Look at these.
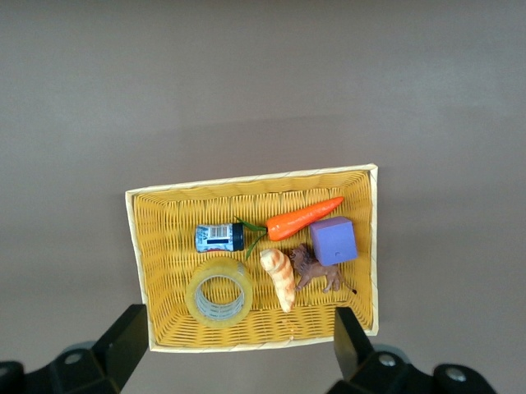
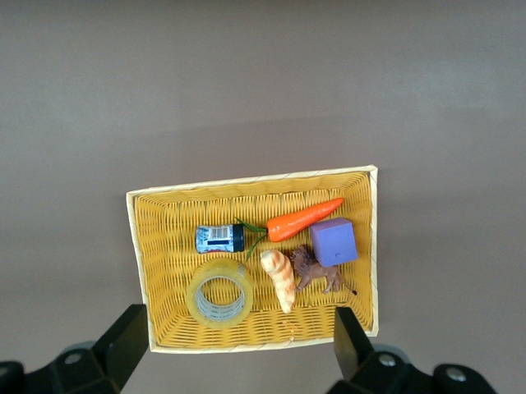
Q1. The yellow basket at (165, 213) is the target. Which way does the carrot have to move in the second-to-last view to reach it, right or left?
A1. left

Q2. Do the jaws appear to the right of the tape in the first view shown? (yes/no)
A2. yes

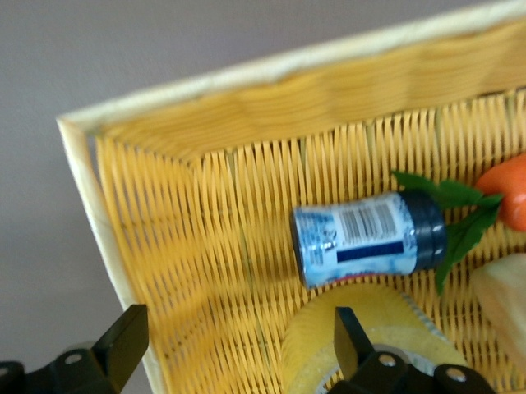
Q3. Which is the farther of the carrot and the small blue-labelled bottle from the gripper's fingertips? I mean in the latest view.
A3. the carrot

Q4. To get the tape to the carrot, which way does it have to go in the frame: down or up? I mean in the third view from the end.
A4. up

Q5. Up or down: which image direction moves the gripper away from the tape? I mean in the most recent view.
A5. up

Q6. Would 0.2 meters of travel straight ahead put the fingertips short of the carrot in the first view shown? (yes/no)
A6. yes

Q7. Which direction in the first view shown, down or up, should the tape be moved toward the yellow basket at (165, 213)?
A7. up

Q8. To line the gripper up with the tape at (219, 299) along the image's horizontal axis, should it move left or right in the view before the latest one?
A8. left

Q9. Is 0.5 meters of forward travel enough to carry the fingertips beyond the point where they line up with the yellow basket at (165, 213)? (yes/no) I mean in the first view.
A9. yes

